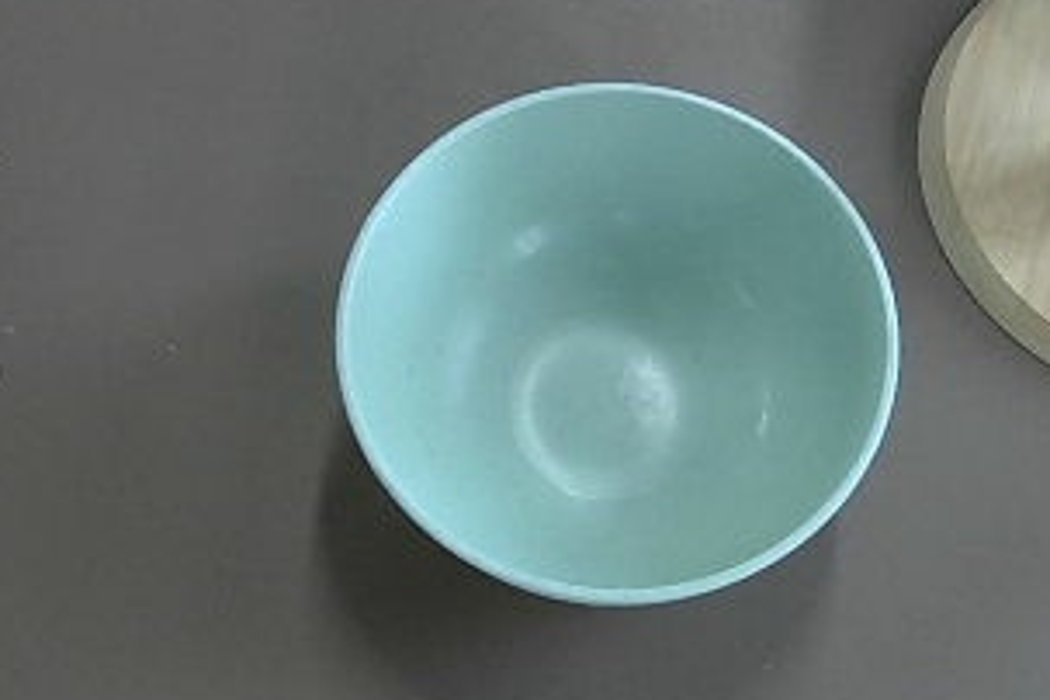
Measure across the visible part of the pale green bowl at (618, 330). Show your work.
Actual size ≈ 13.3 cm
Opposite edges: (337, 344), (895, 344)
Size in the image = 895 - 337 = 558 px
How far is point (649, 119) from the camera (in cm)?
40.8
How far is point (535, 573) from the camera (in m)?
0.36
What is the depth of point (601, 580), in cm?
37.3
